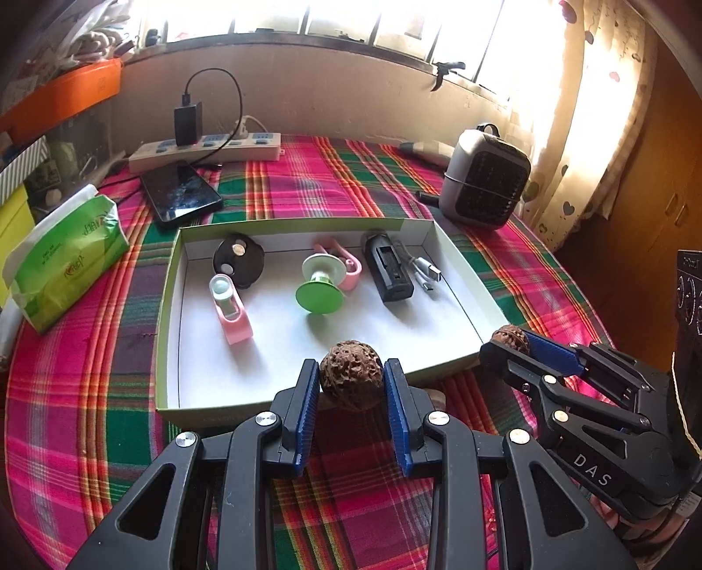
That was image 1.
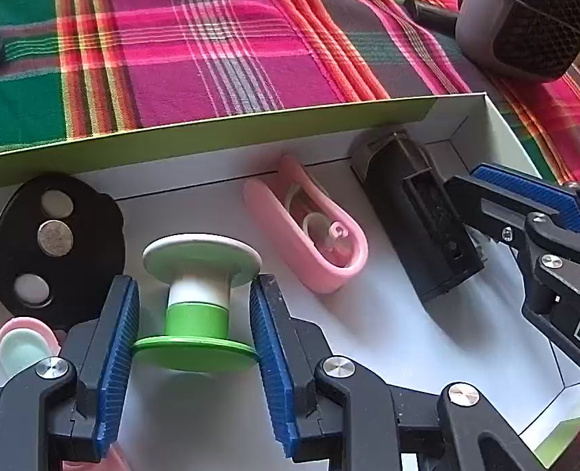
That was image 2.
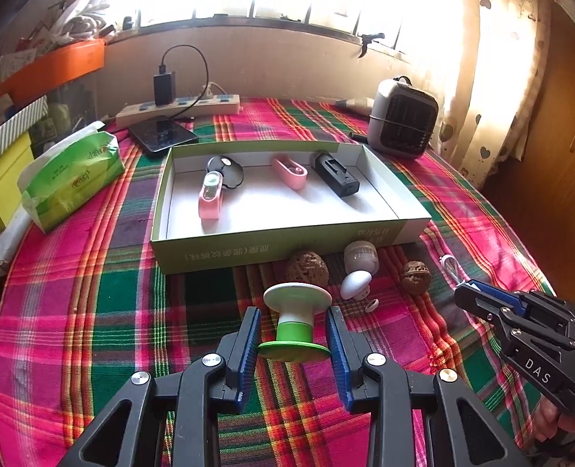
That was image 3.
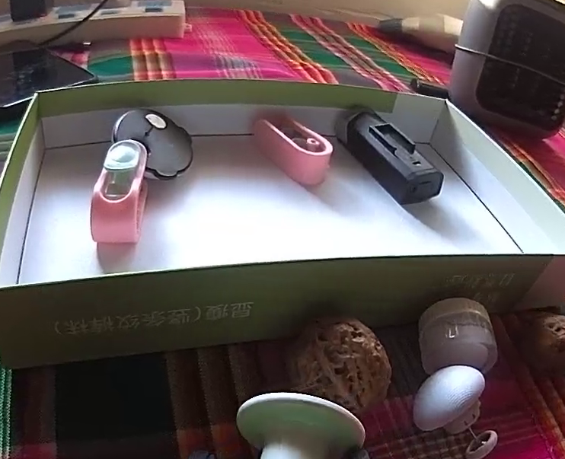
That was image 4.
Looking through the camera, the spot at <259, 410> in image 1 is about 5 inches away.
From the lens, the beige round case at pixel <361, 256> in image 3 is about 7 inches away.
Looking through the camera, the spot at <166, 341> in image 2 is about 4 inches away.
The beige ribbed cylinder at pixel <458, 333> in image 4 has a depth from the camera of 6 inches.
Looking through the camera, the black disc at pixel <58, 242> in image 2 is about 4 inches away.
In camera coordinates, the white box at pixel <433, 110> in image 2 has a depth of 7 inches.
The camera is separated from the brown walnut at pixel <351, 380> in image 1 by 4 inches.
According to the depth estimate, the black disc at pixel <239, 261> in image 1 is 8 inches from the camera.
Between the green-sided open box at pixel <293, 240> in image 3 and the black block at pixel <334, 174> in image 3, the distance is 5 inches.
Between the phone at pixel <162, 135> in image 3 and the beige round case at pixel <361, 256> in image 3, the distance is 13 inches.
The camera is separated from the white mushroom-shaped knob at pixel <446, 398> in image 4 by 5 inches.
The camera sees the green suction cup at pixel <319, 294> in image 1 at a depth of 7 inches.
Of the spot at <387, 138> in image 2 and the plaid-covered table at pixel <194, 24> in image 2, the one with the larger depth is the plaid-covered table at pixel <194, 24> in image 2.
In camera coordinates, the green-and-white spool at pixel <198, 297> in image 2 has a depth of 4 inches.
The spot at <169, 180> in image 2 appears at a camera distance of 5 inches.
